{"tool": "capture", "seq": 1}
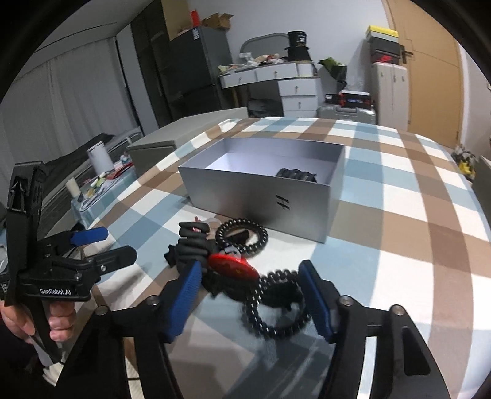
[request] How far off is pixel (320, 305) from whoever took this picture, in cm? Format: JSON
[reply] {"answer_cm": 7.4}
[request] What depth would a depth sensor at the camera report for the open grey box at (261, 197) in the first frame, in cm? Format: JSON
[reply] {"answer_cm": 17.5}
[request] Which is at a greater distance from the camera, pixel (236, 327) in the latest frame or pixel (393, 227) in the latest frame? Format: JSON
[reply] {"answer": "pixel (393, 227) in the latest frame"}
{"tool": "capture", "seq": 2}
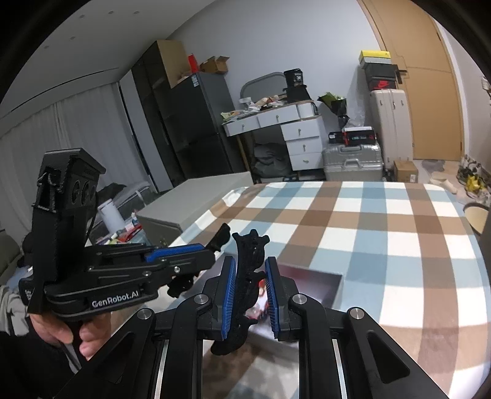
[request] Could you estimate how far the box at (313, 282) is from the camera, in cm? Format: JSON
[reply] {"answer_cm": 21.3}
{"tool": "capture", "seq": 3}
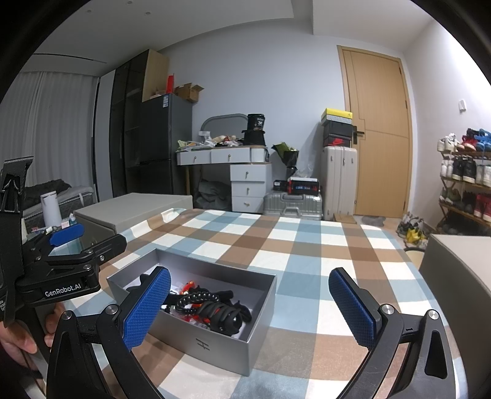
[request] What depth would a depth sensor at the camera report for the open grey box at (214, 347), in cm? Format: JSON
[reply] {"answer_cm": 12.5}
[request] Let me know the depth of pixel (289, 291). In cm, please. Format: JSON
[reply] {"answer_cm": 25.6}
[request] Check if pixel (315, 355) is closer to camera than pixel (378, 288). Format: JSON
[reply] {"answer": true}
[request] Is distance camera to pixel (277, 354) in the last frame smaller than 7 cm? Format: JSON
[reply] {"answer": false}
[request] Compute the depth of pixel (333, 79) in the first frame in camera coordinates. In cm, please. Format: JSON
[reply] {"answer_cm": 142.7}
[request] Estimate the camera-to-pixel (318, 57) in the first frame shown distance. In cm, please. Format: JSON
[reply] {"answer_cm": 135.2}
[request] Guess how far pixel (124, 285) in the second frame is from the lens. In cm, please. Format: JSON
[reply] {"answer_cm": 9.1}
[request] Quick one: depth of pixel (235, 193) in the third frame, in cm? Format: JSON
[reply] {"answer_cm": 181.6}
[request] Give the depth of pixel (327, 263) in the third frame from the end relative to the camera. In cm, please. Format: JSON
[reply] {"answer_cm": 15.2}
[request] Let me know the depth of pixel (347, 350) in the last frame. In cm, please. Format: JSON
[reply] {"answer_cm": 14.4}
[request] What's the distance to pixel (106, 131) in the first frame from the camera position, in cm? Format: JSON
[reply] {"answer_cm": 216.7}
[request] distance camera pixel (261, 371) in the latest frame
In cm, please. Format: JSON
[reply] {"answer_cm": 13.3}
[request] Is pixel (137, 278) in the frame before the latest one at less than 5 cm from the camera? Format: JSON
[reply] {"answer": false}
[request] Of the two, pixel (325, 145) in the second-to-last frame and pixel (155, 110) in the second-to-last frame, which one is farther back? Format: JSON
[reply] {"answer": "pixel (155, 110) in the second-to-last frame"}
